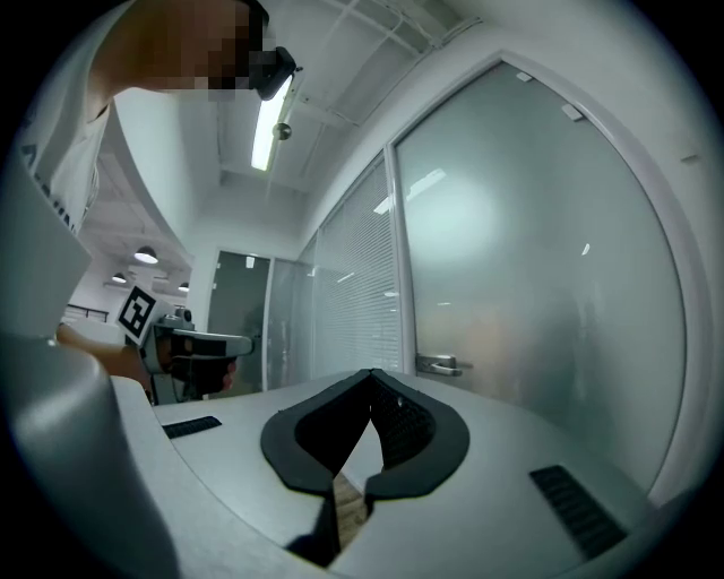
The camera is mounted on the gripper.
depth reading for the handle at column 439, row 368 - 54.0 cm
the spot at column 208, row 325 z-depth - 182.1 cm
the spot at column 359, row 183 to the handle at column 439, row 368 straight line - 130.7 cm
the spot at column 220, row 187 vs the spot at column 475, row 273 closest - the spot at column 475, row 273
